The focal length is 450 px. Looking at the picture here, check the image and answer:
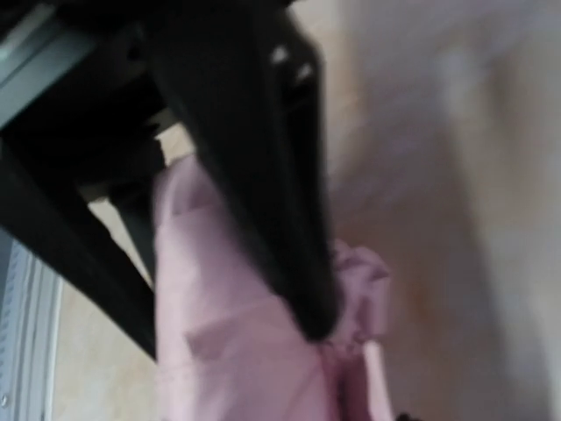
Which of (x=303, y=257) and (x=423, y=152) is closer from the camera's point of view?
(x=303, y=257)

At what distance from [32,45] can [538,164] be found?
0.423 feet

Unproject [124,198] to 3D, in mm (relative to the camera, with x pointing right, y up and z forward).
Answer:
(-45, 4, 130)

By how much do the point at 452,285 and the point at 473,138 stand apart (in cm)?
4.5

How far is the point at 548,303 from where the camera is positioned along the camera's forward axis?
0.336 ft

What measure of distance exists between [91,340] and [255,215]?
20.4 cm

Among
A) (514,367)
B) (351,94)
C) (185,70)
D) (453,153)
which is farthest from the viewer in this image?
(351,94)

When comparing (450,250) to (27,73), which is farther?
(450,250)

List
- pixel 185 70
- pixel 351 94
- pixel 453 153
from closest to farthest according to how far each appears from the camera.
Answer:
pixel 185 70, pixel 453 153, pixel 351 94

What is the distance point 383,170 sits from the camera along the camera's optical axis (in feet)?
0.487

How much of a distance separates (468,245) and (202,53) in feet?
0.296

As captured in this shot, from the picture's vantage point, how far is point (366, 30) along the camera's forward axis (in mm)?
172

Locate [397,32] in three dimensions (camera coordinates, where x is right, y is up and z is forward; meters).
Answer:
(0.046, 0.068, 0.161)

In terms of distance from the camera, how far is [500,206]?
0.118 metres

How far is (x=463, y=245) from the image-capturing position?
0.403ft

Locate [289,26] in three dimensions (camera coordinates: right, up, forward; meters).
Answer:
(0.003, 0.041, 0.096)

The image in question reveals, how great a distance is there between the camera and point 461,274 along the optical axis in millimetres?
121

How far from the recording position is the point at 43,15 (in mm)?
80

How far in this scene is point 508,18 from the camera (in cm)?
13.1

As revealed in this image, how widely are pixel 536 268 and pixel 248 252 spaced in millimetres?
75

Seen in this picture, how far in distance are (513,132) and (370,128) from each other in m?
0.051

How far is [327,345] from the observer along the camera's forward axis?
0.102 meters

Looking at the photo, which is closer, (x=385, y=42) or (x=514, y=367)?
(x=514, y=367)
